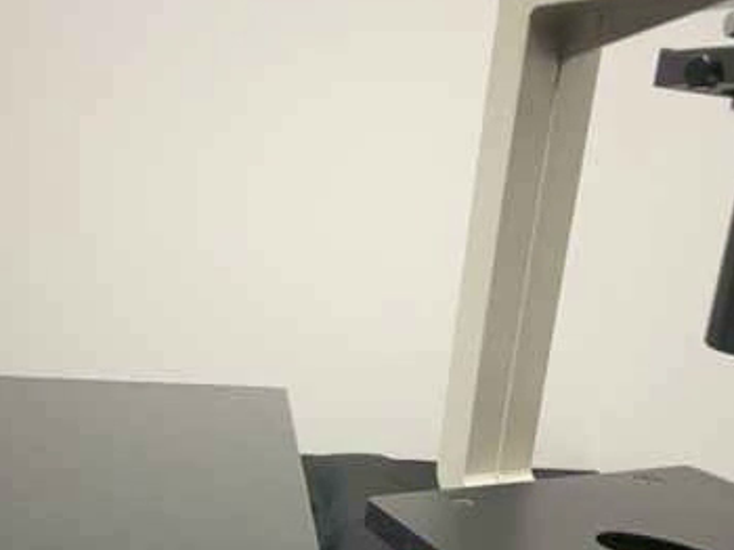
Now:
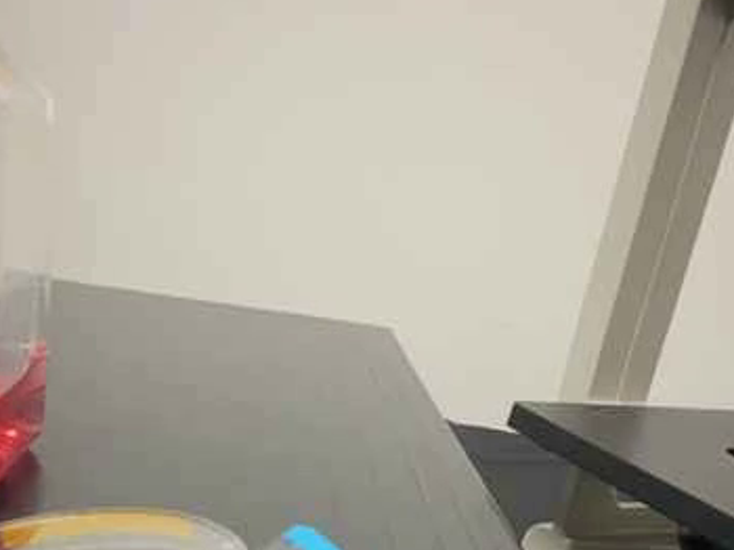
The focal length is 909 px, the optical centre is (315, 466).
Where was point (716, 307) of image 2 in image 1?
[645, 326]
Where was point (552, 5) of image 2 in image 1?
[445, 38]
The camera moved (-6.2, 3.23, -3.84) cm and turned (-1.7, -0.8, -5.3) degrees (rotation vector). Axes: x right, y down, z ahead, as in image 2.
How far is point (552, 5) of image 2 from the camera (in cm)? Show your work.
Match in image 1: (445, 38)
Lens distortion: small
With the camera's turn undone = (445, 38) rotated by (1.7, 0.8, 5.3) degrees = (501, 18)
Shift in x = 501 − 552 = -51 px
Pixels from centre = 501 − 315 = 186 px
Depth = (focal length × move right − pixels from centre × move ahead) / shift = (909 × (-6.2) − 186 × (-3.84)) / (-51) = (-5635.8 − (-714.24)) / (-51) = -4921.56 / (-51) = 96.5 cm
